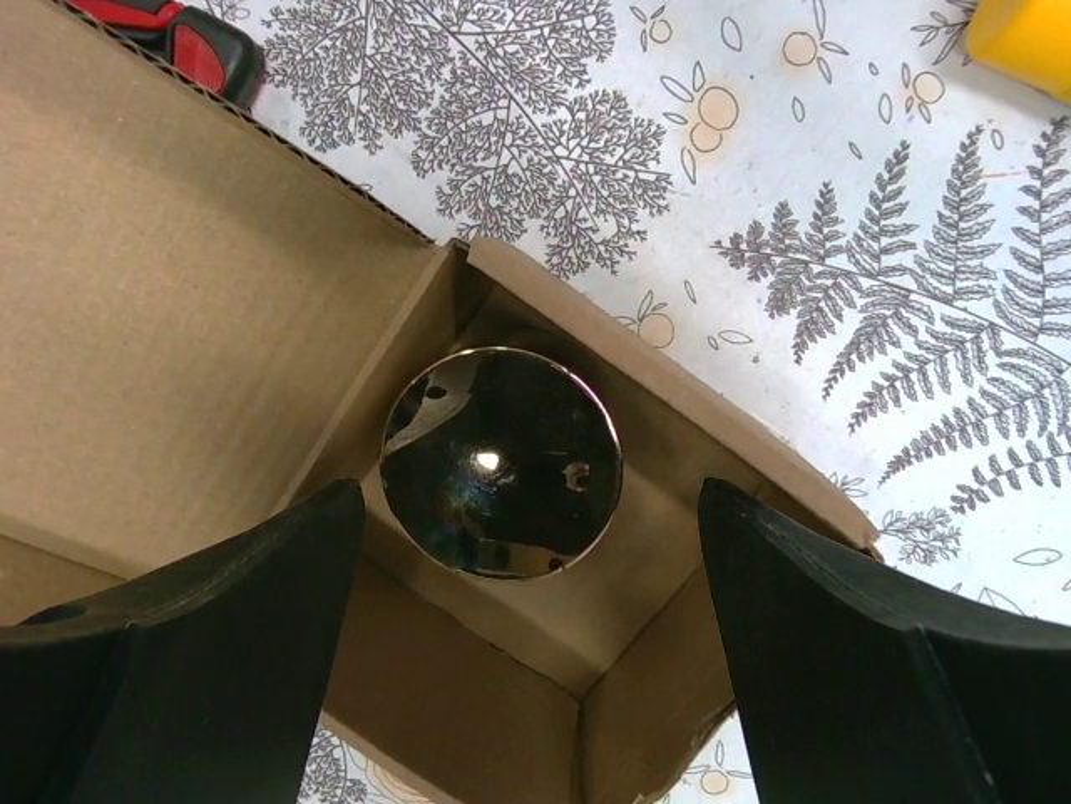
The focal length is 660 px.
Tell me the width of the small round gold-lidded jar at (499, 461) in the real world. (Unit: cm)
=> 5.4 cm
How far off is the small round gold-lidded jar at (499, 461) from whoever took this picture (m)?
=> 0.145 m
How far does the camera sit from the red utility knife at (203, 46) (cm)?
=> 16.6 cm
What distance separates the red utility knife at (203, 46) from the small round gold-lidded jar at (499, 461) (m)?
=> 0.131 m
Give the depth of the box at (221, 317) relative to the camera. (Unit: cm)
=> 12.5 cm
